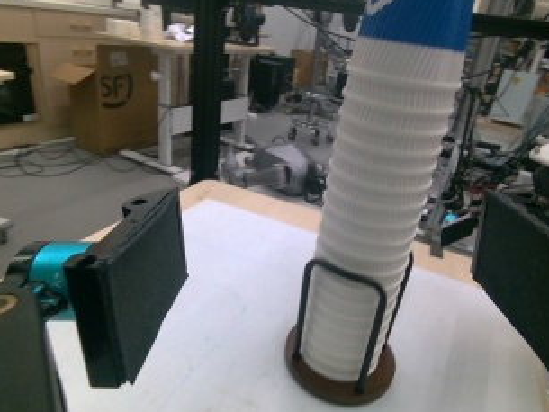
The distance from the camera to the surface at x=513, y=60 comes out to 4.92 m.
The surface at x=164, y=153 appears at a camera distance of 2.36 m.
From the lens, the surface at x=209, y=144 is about 1.48 m away.
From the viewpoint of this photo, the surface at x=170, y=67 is 2.13 m away.
